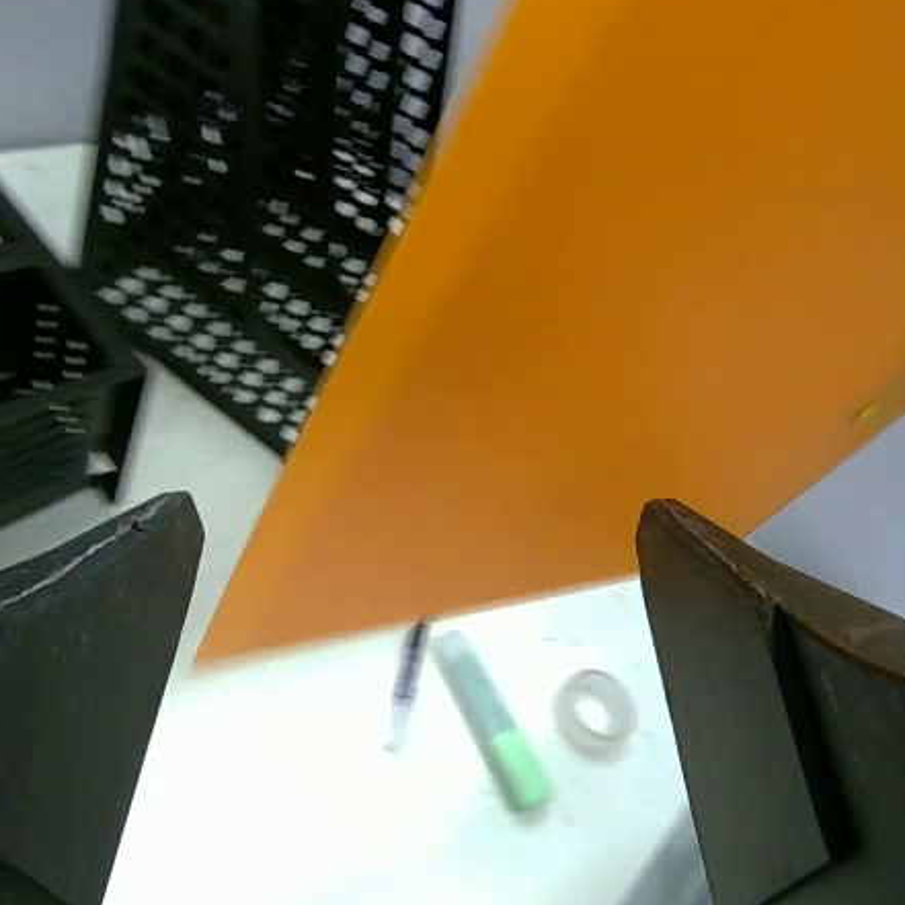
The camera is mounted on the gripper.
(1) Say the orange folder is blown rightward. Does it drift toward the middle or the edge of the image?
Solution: the edge
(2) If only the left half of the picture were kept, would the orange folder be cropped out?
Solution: yes
